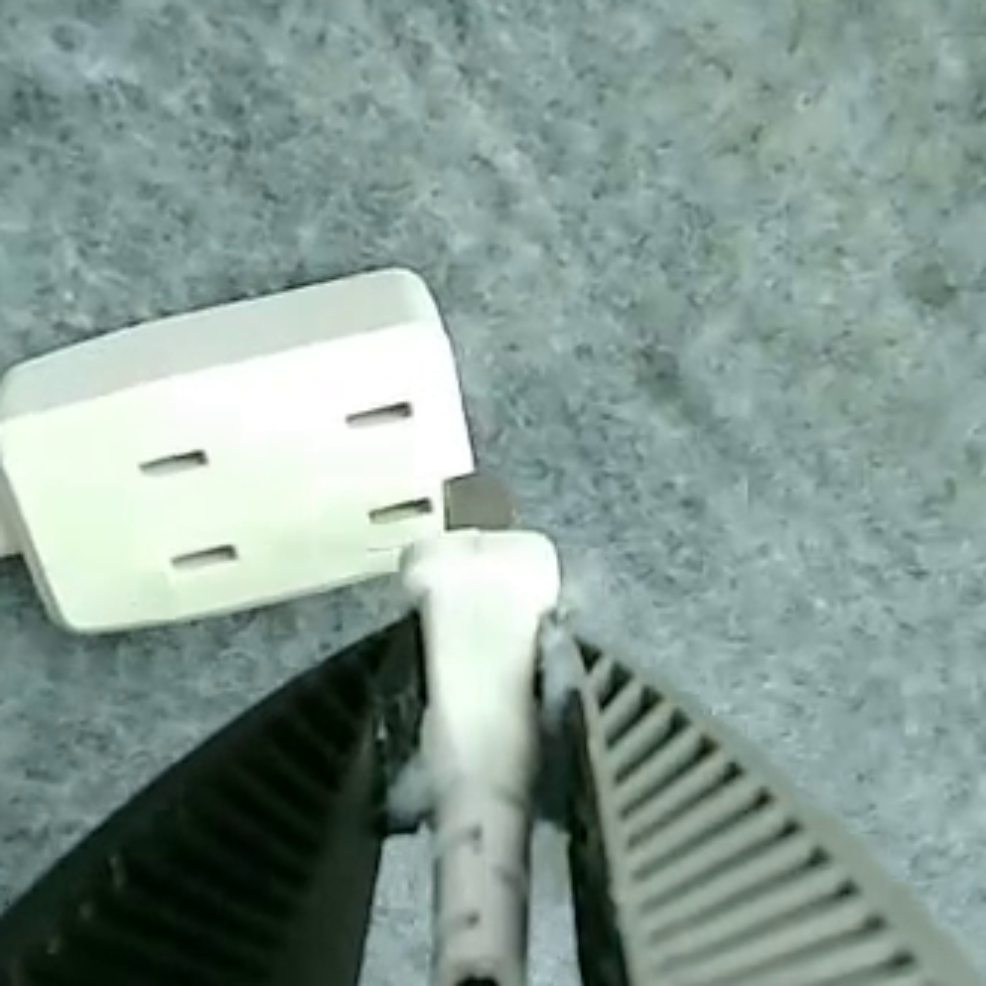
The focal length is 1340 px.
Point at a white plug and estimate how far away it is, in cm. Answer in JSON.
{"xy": [484, 606], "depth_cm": 13.1}
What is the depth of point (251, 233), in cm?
15.3
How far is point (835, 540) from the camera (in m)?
0.196
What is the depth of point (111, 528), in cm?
14.2
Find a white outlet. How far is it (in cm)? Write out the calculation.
Location: (218, 448)
Opposite edges: (171, 316), (241, 612)
Apparent span = √((241 - 171)² + (612 - 316)²) = 304 px
Physical span ≈ 3.4 cm
Distance from the camera = focal length × physical span / apparent span = 1340 × 3.4 / 304 = 15.0 cm
